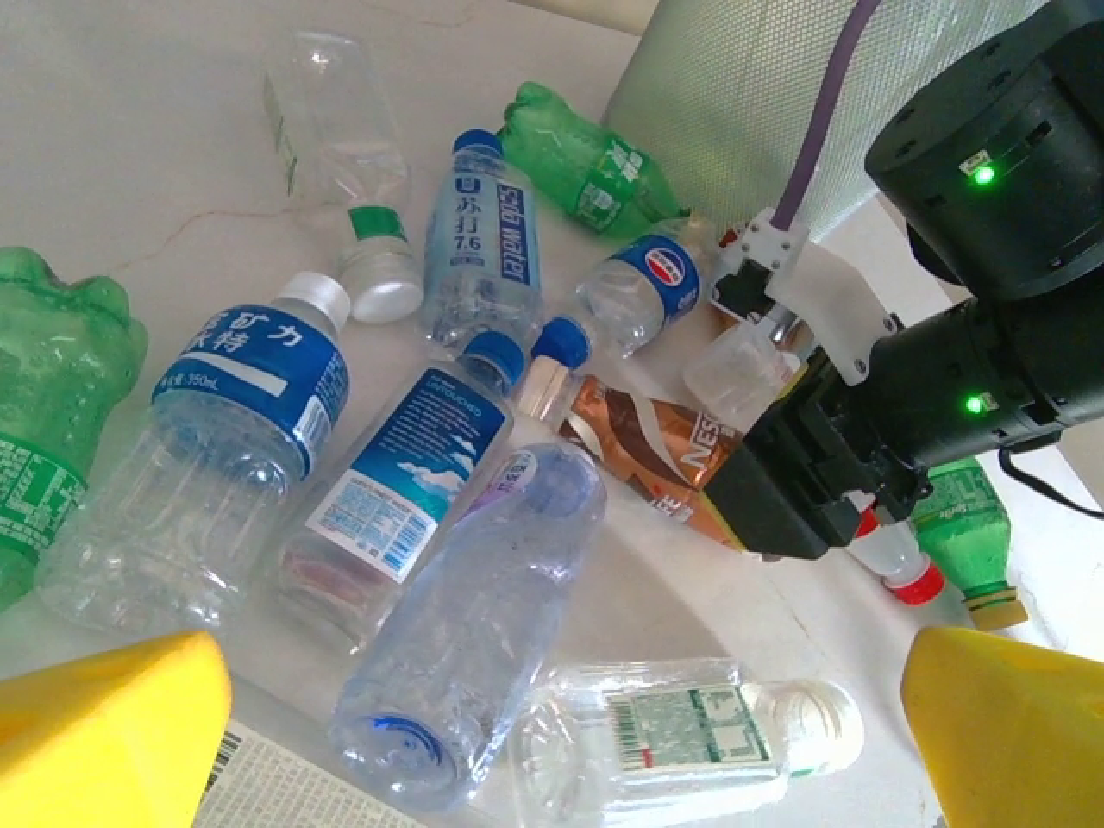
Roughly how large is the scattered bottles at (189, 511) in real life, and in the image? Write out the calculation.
Real span ≈ 12.9 cm
Endpoints: (108, 634), (313, 323)
Span in pixels = √((313 - 108)² + (634 - 323)²) = 372 px
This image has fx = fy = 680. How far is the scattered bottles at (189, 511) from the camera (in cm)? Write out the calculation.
Depth = focal length · real span / span in pixels = 680 · 12.9 / 372 = 23.6 cm
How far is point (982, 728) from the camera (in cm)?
7.8
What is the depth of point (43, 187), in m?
0.316
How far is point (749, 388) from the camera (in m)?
0.390
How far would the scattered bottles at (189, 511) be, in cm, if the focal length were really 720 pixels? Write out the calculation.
Depth = focal length · real span / span in pixels = 720 · 12.9 / 372 = 25.0 cm
